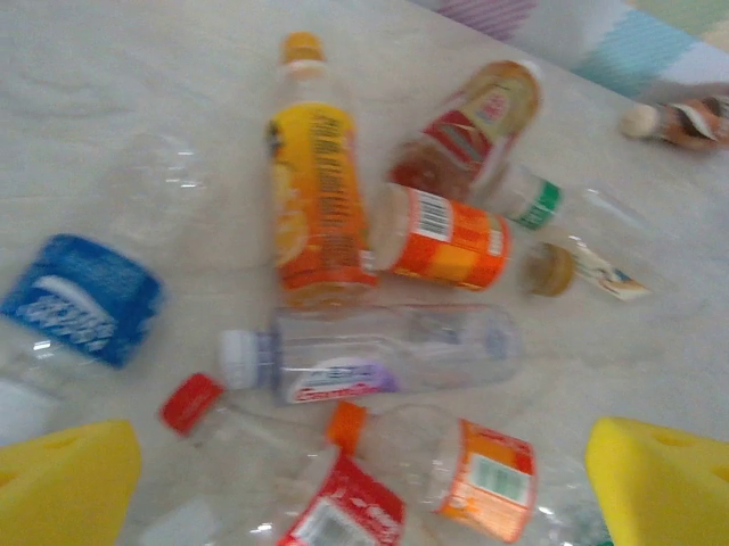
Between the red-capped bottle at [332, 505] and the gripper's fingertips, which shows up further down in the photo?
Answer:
The red-capped bottle at [332, 505].
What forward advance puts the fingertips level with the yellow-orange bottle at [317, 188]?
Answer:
About 19.1 centimeters.
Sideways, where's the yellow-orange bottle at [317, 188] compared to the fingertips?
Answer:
2.4 centimeters to the left.
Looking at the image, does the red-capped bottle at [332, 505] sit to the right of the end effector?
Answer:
No.
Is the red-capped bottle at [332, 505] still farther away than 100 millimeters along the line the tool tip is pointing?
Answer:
No.
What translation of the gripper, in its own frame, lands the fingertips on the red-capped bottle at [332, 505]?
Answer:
1.2 centimeters to the left, 11.0 centimeters down, 6.7 centimeters forward.
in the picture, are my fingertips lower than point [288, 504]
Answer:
No.
